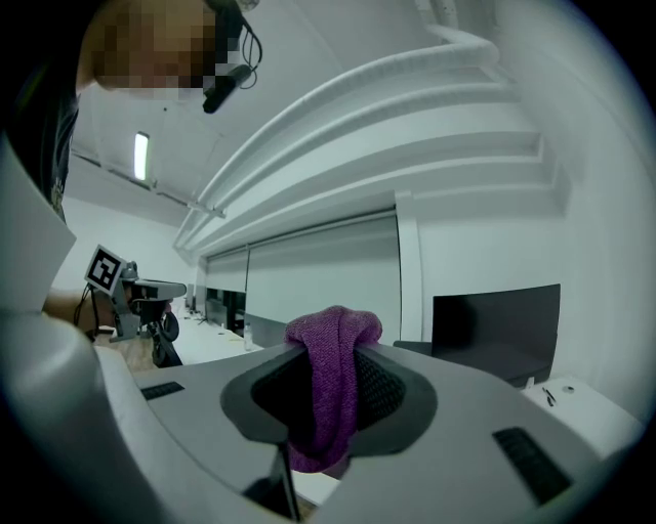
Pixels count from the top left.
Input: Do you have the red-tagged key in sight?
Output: No.
Input: Give the 3D distance separating pixel x=335, y=294 and pixel x=464, y=301. Measure in millimetres.
Output: 849 millimetres.
Input: Is the gap between the camera and pixel x=232, y=235 smaller than 900 millimetres?
Output: No.
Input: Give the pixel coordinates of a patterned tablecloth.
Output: Not found.
